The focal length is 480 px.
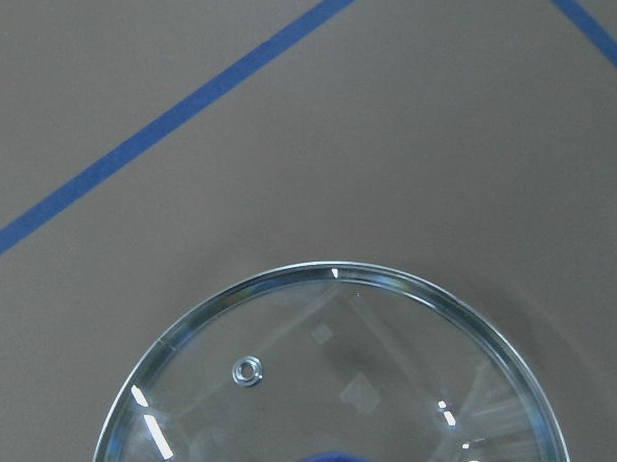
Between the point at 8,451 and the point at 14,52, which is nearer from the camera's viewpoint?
the point at 8,451

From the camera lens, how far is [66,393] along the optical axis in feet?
0.715

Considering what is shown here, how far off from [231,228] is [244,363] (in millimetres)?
62

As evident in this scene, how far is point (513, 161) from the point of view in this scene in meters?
0.236

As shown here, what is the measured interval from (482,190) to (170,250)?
5.97 inches

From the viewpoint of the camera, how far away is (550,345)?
223 mm

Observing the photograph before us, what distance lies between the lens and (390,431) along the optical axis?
0.688 feet

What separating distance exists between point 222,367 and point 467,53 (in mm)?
193

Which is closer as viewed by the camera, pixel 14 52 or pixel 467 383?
pixel 467 383

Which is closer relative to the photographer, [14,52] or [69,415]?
[69,415]

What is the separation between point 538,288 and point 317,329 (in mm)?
105

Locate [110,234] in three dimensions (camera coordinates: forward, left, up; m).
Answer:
(0.229, 0.094, -0.001)

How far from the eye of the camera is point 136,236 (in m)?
0.229

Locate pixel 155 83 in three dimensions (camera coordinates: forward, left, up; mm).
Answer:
(240, 76, 73)

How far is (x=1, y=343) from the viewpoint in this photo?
0.725ft

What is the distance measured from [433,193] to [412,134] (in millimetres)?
31

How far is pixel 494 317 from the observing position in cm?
22.5

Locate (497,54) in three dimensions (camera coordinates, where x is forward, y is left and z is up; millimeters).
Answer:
(245, -95, 89)

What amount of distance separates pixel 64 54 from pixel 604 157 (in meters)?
0.272

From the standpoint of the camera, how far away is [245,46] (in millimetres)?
244

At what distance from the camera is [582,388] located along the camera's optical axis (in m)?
0.220
